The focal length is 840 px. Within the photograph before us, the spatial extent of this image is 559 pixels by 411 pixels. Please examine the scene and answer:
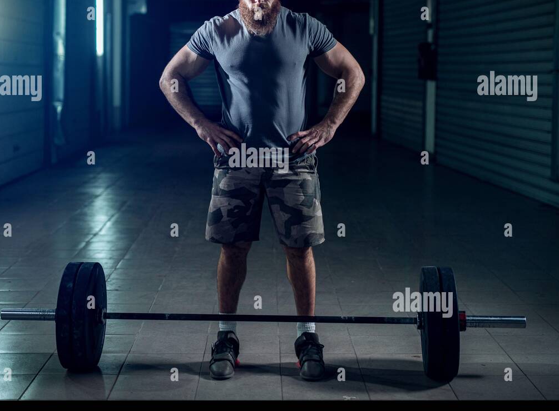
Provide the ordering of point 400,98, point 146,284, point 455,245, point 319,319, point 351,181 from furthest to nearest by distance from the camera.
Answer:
point 400,98, point 351,181, point 455,245, point 146,284, point 319,319

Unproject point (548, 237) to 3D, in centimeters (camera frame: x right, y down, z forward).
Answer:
(217, 26, 682)

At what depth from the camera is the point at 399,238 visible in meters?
6.77

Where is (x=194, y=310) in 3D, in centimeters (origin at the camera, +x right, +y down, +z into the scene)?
(-47, 59, 467)

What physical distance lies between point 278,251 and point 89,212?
98.4 inches

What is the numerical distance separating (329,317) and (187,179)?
7.13m

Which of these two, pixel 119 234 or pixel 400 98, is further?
pixel 400 98

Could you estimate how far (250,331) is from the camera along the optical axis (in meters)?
4.25

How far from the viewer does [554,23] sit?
8.14 m

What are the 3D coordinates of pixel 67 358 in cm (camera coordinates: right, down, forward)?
(-88, 63, 346)

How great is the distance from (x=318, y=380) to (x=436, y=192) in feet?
20.3

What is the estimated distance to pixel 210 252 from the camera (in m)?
6.18

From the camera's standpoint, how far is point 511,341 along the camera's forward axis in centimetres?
413

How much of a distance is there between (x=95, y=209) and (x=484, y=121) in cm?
508

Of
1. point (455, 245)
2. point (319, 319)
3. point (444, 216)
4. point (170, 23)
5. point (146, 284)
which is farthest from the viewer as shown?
point (170, 23)

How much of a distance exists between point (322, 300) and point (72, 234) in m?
2.75

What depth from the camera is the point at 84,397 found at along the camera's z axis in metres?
3.27

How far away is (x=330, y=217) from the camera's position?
7.75 meters

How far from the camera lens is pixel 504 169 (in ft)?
32.2

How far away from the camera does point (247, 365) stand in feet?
12.2

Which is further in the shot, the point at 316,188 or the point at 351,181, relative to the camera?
the point at 351,181

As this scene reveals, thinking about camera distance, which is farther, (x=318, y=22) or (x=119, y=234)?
(x=119, y=234)

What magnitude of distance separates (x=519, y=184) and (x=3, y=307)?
634cm
